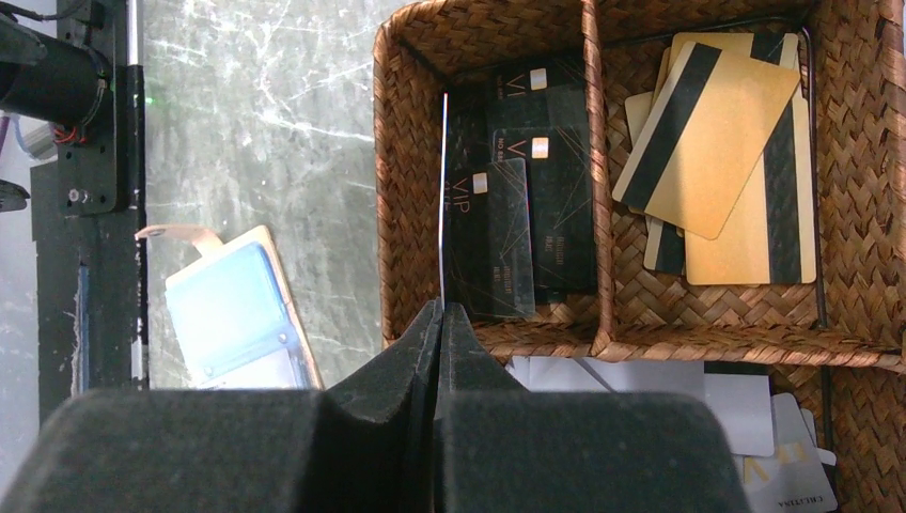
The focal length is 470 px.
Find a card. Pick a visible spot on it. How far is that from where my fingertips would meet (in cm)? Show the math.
Where the fingertips would meet: at (443, 312), depth: about 14.9 cm
Card: at (724, 88), depth: about 22.2 cm
Ahead = object depth - fingertip depth = 22.2 - 14.9 = 7.3 cm
Right of the fingertips: about 13.3 cm
Down from the fingertips: about -9.9 cm
Distance = sqrt(ahead^2 + right^2 + down^2) = sqrt(7.3^2 + 13.3^2 + (-9.9)^2) = 18.1 cm
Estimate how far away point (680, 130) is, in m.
0.229
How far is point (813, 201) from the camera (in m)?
0.210
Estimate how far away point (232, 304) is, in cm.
32.1
